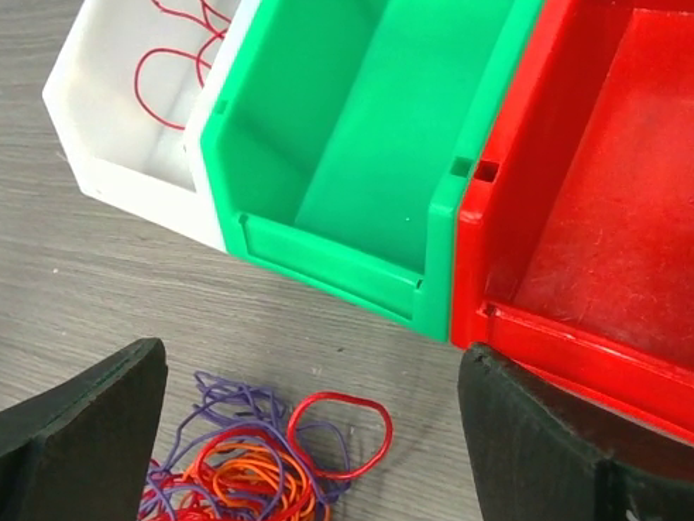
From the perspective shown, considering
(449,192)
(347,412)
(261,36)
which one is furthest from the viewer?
(347,412)

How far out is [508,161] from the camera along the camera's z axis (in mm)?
203

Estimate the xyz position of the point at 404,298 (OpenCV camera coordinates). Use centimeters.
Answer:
(2.3, 1.5, 24.6)

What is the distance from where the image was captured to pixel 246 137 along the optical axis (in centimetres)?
27.2

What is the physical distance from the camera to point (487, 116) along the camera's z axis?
210mm

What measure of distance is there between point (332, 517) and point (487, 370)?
18.1cm

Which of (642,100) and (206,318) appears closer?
(642,100)

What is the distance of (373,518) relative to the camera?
269mm

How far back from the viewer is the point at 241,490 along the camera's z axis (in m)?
0.24

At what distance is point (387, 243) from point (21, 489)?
232 millimetres

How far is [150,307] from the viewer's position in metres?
0.35

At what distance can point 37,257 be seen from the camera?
1.345ft

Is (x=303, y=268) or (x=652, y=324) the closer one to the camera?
(x=652, y=324)

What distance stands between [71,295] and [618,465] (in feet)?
1.24

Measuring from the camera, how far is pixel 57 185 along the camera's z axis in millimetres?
418

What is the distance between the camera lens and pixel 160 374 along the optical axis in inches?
5.68

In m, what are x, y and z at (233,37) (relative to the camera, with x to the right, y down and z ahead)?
(-0.050, -0.098, 0.268)

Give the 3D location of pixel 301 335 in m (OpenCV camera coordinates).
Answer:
(-0.023, 0.038, 0.308)

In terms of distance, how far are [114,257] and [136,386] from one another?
0.900ft

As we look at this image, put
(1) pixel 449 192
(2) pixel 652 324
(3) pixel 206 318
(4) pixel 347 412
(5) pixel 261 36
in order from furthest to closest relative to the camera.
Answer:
1. (3) pixel 206 318
2. (4) pixel 347 412
3. (5) pixel 261 36
4. (2) pixel 652 324
5. (1) pixel 449 192

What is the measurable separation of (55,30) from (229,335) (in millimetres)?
305

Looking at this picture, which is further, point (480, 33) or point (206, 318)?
point (206, 318)

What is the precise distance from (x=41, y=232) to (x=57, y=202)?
0.077 feet
